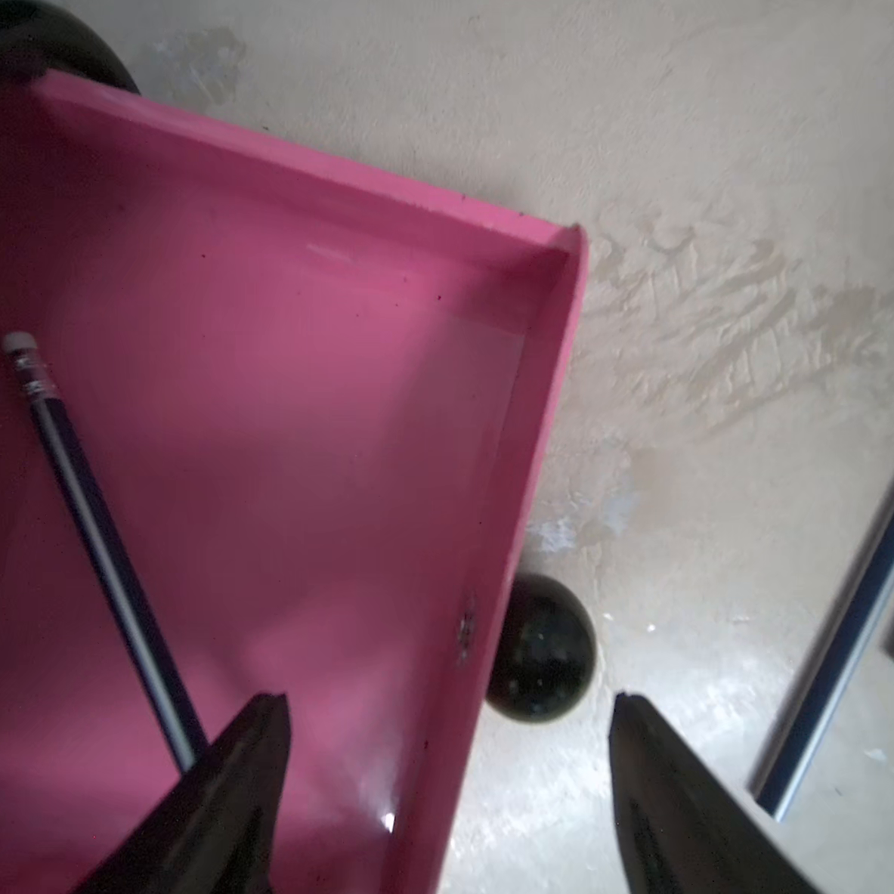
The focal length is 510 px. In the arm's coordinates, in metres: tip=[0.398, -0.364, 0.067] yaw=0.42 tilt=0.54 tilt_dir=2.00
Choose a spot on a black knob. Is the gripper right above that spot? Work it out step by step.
Black knob: pixel (541, 653)
Spot straight below the gripper: (461, 701)
Error right in the image ≈ 0.018 m
Error up in the image ≈ 0.005 m
Image right, in the arm's axes = (cos(yaw), sin(yaw)) = (cos(0.42), sin(0.42)) = (0.913, 0.408)
Image up, in the arm's axes = (-sin(yaw), cos(yaw)) = (-0.408, 0.913)
Move = error right × image right + error up × image up = 0.018 × (0.913, 0.408) + 0.005 × (-0.408, 0.913) = (0.014, 0.012) m
Target = tip + move = (0.398, -0.364) + (0.014, 0.012) = (0.412, -0.352) m
Distance to move = √(0.014² + 0.012²) = 0.018 m
Lined up (within 0.02 m)? 0.018 < 0.02, so yes
